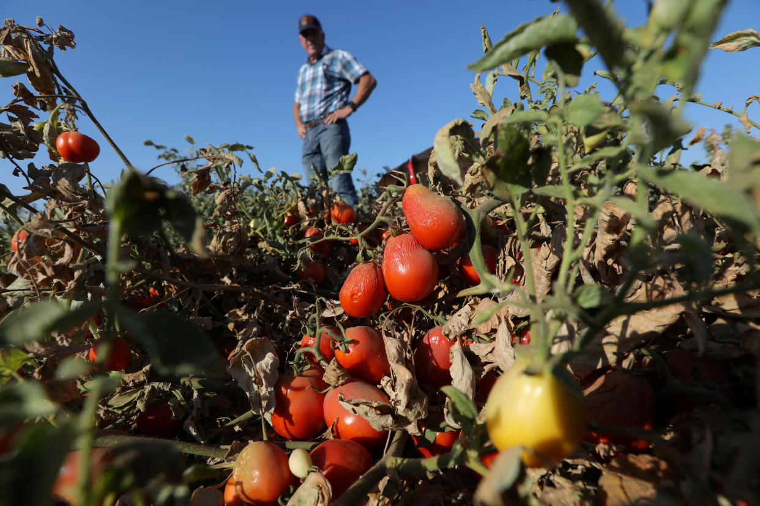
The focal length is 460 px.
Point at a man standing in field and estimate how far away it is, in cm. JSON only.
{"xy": [327, 104], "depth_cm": 316.9}
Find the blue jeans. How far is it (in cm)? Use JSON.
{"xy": [329, 156], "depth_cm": 277.0}
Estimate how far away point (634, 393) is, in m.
0.554
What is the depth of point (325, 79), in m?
3.194
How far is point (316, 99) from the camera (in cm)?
319.4
